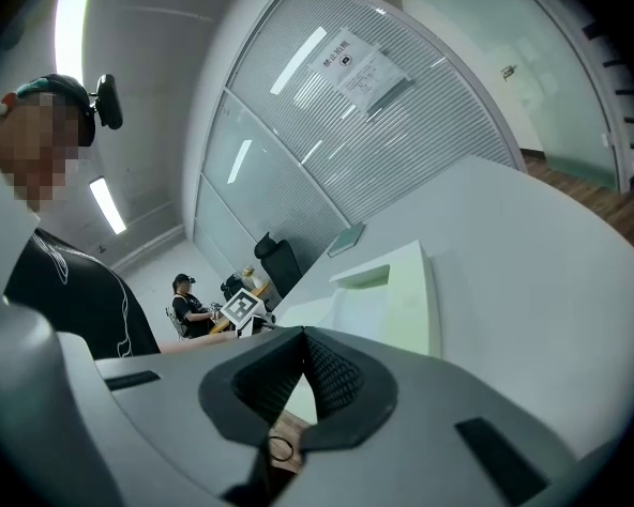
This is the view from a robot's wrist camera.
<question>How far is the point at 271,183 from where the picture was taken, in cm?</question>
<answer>132.4 cm.</answer>
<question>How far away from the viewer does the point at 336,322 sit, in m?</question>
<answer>0.367 m.</answer>
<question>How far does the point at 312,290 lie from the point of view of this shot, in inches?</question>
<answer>26.7 in.</answer>
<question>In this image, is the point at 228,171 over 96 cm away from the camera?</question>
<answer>Yes.</answer>
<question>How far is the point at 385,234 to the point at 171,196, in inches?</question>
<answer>158.7 in.</answer>
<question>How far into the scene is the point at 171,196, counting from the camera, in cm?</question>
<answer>258.5 cm.</answer>
